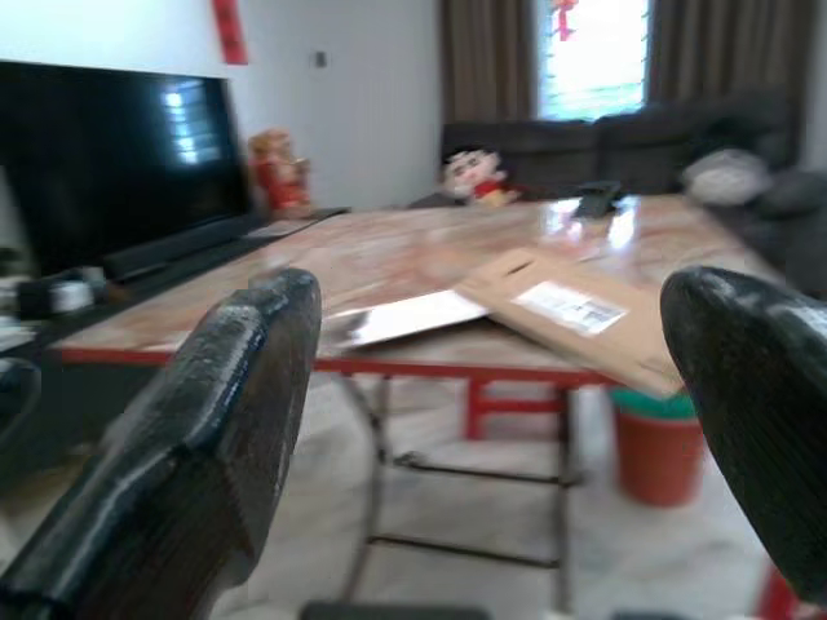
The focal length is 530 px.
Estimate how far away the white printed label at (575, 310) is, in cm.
55.3
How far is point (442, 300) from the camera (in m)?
0.570
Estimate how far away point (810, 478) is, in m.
0.063
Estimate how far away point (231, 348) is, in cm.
6.6
